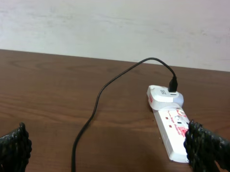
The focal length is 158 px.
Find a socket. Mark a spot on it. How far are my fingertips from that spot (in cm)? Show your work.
Where the fingertips would meet: at (104, 141), depth: about 9.5 cm
Socket: at (172, 125), depth: about 30.5 cm
Forward = object depth - fingertip depth = 30.5 - 9.5 = 21.0 cm
Right of the fingertips: about 13.1 cm
Down from the fingertips: about 4.6 cm
Total distance = sqrt(forward^2 + right^2 + down^2) = sqrt(21.0^2 + 13.1^2 + 4.6^2) = 25.2 cm
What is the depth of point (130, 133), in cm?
31.1
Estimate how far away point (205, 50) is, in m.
0.58
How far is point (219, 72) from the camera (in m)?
0.60
